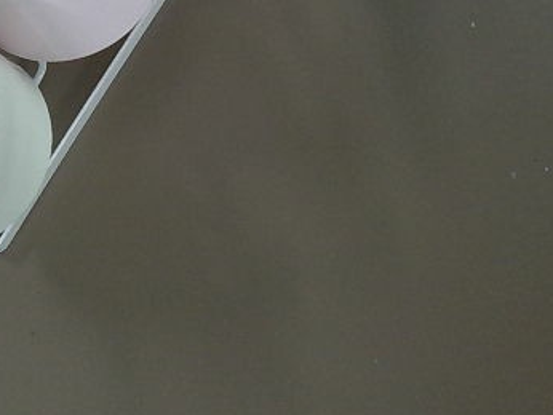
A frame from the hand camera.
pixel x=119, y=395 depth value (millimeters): 330
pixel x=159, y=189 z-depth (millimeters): 337
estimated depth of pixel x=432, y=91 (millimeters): 352
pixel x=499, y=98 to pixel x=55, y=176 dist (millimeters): 209
